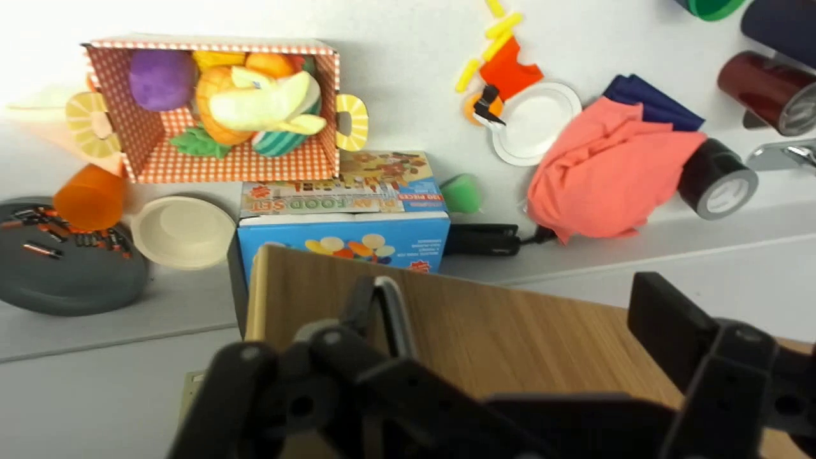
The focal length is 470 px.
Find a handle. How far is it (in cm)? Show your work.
Location: (349, 104)
Opposite edges: (352, 95), (352, 151)
Apparent size = 151 - 95 = 56 px
Actual size: about 7.3 cm
Depth = focal length * actual size / apparent size = 470 * 7.3 / 56 = 61.3 cm
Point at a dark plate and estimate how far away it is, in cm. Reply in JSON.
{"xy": [86, 284], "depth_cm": 79.1}
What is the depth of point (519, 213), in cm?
89.6
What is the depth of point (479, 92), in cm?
71.3
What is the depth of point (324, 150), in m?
0.669
